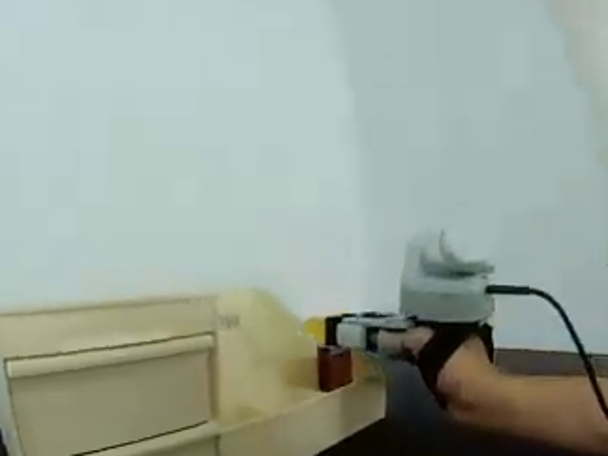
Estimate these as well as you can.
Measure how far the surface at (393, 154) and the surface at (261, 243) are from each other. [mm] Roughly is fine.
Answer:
376 mm
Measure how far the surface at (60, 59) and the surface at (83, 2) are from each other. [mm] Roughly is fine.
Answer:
118 mm
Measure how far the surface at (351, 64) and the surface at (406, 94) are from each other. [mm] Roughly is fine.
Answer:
169 mm
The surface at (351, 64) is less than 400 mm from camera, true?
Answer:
no
